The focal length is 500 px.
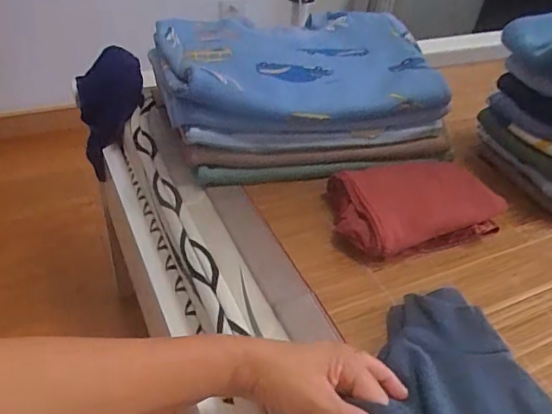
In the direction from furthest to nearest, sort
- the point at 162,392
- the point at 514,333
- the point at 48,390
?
the point at 514,333, the point at 162,392, the point at 48,390

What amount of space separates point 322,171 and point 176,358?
1.167ft

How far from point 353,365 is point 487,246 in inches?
11.12

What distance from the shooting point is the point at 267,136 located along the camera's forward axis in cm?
60.0

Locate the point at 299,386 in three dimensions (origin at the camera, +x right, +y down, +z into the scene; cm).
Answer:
(1.6, 12.3, 34.0)

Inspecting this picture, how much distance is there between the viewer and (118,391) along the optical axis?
323 mm

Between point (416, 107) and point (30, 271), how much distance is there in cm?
98.0

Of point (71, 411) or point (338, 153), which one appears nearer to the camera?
point (71, 411)

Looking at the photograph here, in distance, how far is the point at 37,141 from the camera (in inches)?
51.20

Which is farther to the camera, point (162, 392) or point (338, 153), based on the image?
point (338, 153)

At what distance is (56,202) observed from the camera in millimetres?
1222

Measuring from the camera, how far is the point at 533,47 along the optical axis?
59.7 cm

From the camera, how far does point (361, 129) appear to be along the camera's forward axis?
24.87 inches

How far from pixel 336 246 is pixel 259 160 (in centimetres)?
14.8

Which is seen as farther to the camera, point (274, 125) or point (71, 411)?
point (274, 125)

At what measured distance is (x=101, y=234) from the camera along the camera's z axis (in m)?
1.194

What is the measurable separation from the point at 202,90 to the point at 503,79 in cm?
40.6

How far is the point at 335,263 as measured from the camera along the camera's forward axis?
53.3 centimetres

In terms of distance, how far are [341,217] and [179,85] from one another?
233 millimetres

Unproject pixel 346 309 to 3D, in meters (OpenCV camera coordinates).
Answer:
(0.069, 0.101, 0.488)

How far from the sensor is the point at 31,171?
1.277 m

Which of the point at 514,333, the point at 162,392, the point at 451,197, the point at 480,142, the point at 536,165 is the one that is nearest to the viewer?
the point at 162,392

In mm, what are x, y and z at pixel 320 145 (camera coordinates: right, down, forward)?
(56, -77, 626)
